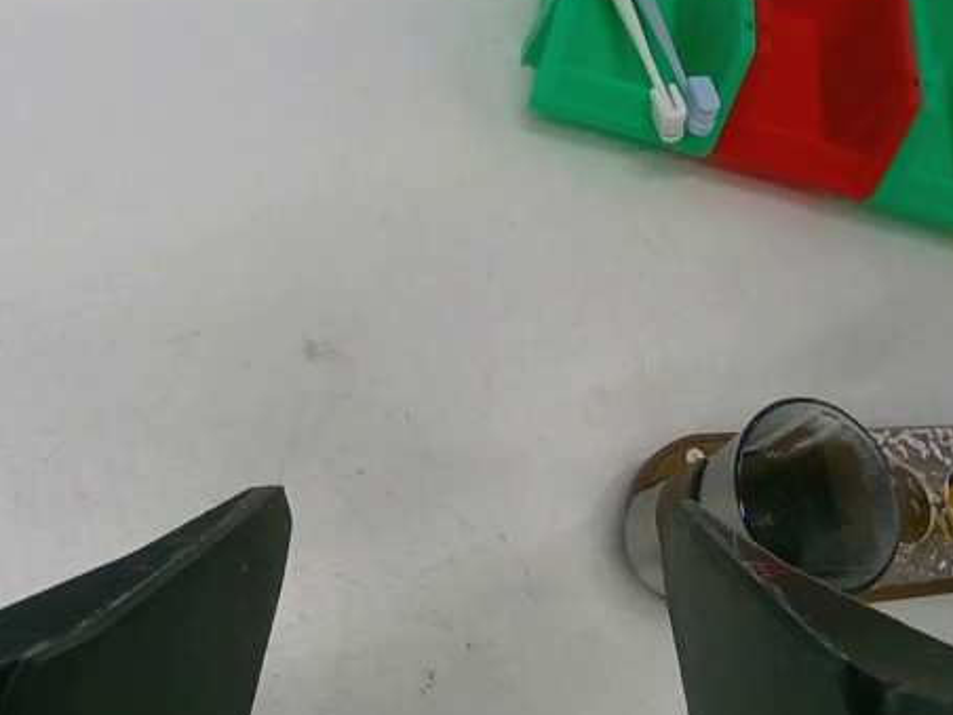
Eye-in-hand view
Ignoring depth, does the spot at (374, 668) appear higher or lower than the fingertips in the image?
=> Lower.
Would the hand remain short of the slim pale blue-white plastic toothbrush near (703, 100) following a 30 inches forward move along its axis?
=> No.
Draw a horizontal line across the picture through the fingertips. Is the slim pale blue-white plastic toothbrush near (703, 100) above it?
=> Yes.
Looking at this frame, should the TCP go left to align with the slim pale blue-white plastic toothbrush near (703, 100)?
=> No.
